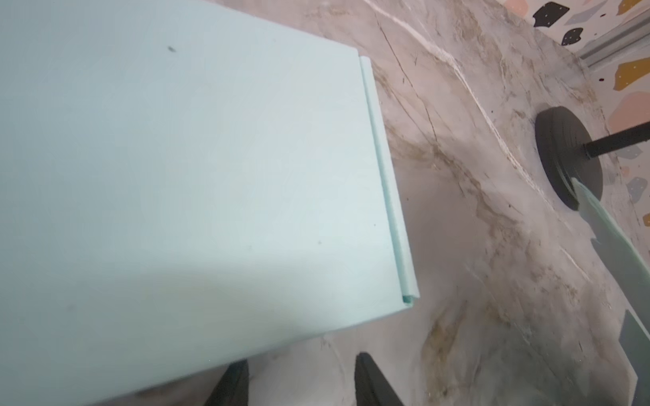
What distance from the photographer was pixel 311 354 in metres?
0.119

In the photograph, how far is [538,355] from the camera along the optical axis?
0.218 m

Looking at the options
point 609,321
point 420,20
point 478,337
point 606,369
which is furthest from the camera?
point 609,321

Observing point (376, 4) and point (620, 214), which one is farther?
point (620, 214)

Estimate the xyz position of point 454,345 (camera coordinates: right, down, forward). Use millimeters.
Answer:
(79, 83, 171)

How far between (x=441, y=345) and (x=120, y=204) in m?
0.178

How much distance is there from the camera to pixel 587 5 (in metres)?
0.459

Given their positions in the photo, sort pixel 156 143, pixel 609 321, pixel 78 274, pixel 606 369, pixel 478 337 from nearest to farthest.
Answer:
1. pixel 78 274
2. pixel 156 143
3. pixel 478 337
4. pixel 606 369
5. pixel 609 321

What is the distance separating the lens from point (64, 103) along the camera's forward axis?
0.077 meters

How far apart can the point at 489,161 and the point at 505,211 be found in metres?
0.042

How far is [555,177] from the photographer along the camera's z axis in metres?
0.305

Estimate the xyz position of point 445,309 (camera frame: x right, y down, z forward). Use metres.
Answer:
(0.075, 0.064, 0.174)

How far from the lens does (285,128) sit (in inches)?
4.72

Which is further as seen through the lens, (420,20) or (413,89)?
(420,20)

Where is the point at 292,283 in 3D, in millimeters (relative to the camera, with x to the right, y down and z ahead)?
(-13, 29, 100)

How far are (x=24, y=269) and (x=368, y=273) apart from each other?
112mm

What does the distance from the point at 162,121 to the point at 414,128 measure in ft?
0.548

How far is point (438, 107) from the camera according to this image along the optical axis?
0.751 ft

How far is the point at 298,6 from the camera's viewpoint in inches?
6.75

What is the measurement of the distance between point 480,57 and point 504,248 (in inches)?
7.19

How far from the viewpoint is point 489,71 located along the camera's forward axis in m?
0.298

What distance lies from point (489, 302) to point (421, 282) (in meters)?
0.070

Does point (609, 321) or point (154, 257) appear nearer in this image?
point (154, 257)
